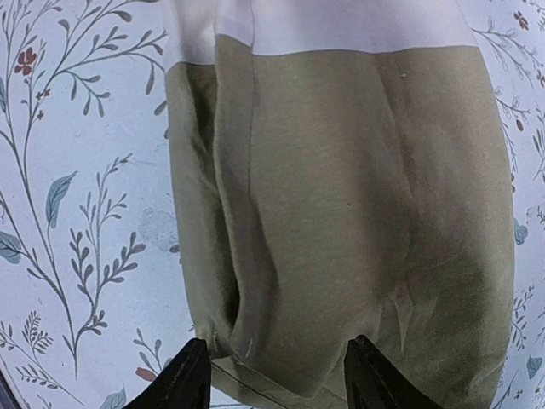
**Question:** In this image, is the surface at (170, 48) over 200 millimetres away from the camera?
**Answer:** no

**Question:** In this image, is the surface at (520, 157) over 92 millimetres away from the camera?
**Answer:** yes

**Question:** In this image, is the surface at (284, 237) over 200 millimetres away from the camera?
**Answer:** no

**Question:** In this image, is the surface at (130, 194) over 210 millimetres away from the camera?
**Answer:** no

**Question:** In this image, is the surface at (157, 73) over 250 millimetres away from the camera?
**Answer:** no

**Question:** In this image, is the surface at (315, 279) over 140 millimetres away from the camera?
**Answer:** no

